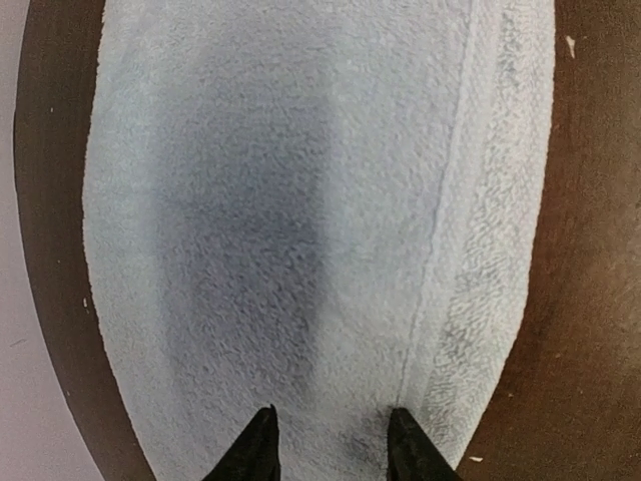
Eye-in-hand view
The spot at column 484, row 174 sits 7.0 cm from the camera.
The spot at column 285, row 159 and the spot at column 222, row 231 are 3.4 cm apart.
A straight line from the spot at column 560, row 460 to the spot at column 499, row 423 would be 2.9 cm long.
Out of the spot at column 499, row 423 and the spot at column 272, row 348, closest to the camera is the spot at column 499, row 423.
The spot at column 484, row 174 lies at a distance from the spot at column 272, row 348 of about 8.2 cm.
